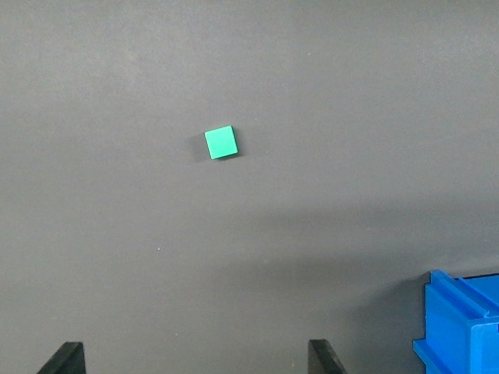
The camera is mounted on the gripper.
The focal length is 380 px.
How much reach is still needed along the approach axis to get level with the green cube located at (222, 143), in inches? 14.0
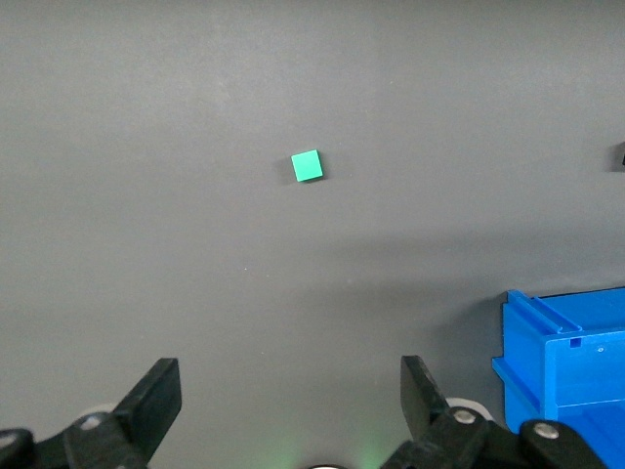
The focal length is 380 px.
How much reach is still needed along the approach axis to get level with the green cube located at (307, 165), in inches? 14.5
